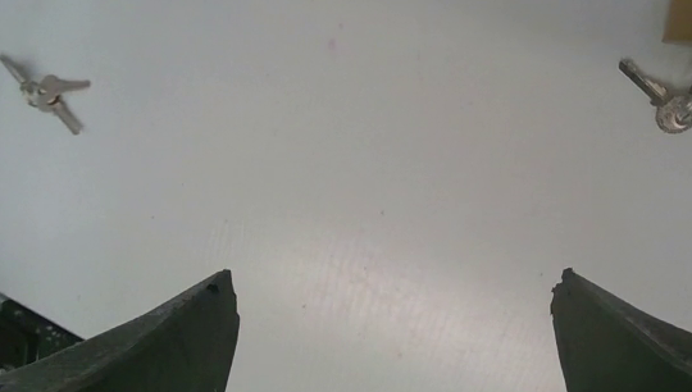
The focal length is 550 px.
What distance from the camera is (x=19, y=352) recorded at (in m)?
0.45

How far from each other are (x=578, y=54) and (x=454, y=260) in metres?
0.12

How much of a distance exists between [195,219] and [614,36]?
26.9 centimetres

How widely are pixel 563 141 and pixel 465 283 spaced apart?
0.299ft

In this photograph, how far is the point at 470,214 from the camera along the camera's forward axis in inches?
11.42

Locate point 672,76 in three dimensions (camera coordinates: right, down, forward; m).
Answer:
(0.150, -0.055, 0.241)

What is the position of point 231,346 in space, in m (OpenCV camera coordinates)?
(-0.029, 0.039, 0.144)

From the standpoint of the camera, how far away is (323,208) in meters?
0.33

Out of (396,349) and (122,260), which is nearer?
(396,349)

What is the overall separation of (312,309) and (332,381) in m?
0.05

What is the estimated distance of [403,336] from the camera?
1.037 feet

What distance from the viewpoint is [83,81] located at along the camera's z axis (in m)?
0.40

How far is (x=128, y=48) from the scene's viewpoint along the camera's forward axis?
37.7 centimetres

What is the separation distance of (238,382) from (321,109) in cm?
19.0

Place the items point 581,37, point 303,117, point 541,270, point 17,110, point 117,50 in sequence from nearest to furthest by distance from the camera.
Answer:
1. point 581,37
2. point 541,270
3. point 303,117
4. point 117,50
5. point 17,110

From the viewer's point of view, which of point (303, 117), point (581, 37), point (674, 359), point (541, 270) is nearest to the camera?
point (674, 359)

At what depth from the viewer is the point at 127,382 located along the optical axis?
0.09 m

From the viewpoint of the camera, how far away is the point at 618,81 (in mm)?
251

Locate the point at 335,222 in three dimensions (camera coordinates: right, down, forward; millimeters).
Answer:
(-5, 16, 326)

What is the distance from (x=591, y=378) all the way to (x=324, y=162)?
230 millimetres

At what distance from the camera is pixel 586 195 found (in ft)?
0.86

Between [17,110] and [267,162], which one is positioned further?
[17,110]

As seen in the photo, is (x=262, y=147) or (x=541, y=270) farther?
(x=262, y=147)
